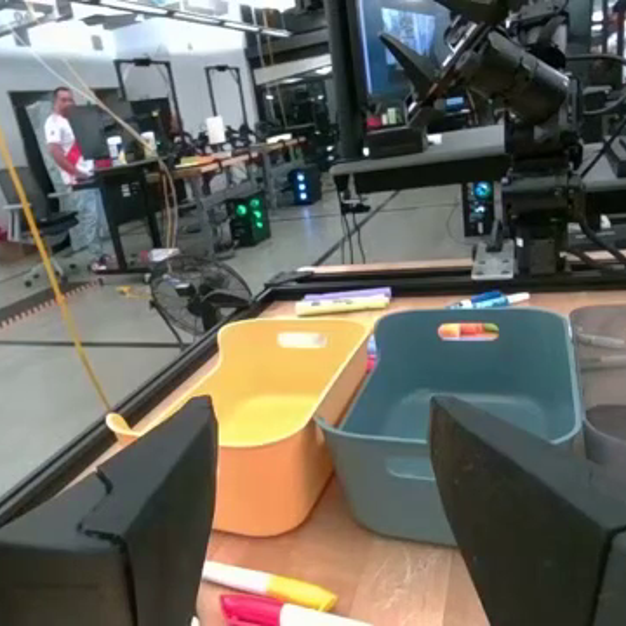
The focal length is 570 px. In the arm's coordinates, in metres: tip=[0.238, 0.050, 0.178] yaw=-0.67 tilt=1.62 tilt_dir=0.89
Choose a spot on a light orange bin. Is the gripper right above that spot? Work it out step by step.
Light orange bin: pixel (284, 379)
Where the gripper would land: below the picture
Gap right in the picture ≈ -0.018 m
Gap up in the picture ≈ 0.383 m
Picture right, in the arm's axes = (cos(yaw), sin(yaw)) = (cos(-0.67), sin(-0.67)) = (0.784, -0.621)
Picture up, in the arm's axes = (-sin(yaw), cos(yaw)) = (0.621, 0.784)
Move = gap right × picture right + gap up × picture up = -0.018 × (0.784, -0.621) + 0.383 × (0.621, 0.784) = (0.224, 0.311) m
Target = tip + move = (0.238, 0.050) + (0.224, 0.311) = (0.462, 0.361) m
Length of the move = √(0.224² + 0.311²) = 0.383 m
Lined up (within 0.02 m)? 0.383 ≥ 0.02, so no
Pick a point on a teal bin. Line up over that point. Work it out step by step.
Teal bin: pixel (508, 372)
Where the gripper would land: below the picture
Gap right in the picture ≈ 0.166 m
Gap up in the picture ≈ 0.325 m
Picture right, in the arm's axes = (cos(yaw), sin(yaw)) = (cos(-0.67), sin(-0.67)) = (0.784, -0.621)
Picture up, in the arm's axes = (-sin(yaw), cos(yaw)) = (0.621, 0.784)
Move = gap right × picture right + gap up × picture up = 0.166 × (0.784, -0.621) + 0.325 × (0.621, 0.784) = (0.332, 0.152) m
Target = tip + move = (0.238, 0.050) + (0.332, 0.152) = (0.570, 0.202) m
Length of the move = √(0.332² + 0.152²) = 0.365 m
Already lined up (within 0.02 m)? 0.365 ≥ 0.02, so no
